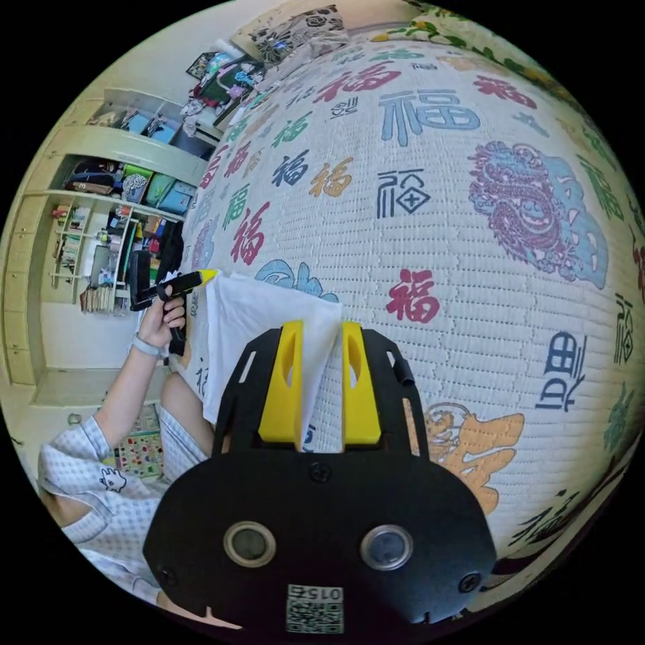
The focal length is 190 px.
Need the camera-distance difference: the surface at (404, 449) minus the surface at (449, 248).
-6.7cm

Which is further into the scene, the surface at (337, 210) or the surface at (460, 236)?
The surface at (337, 210)

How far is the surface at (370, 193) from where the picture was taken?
15.7cm

